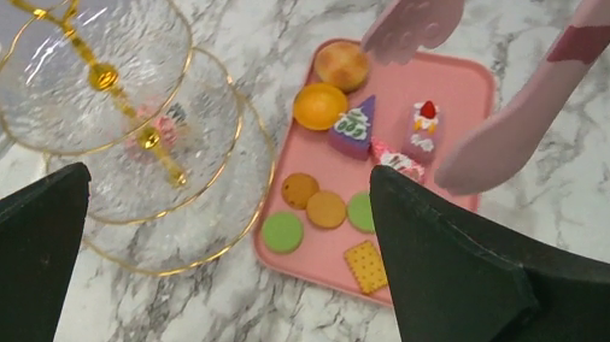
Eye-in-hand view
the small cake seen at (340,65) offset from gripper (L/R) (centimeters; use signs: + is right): 11.6
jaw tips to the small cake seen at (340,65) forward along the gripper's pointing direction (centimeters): 33.0
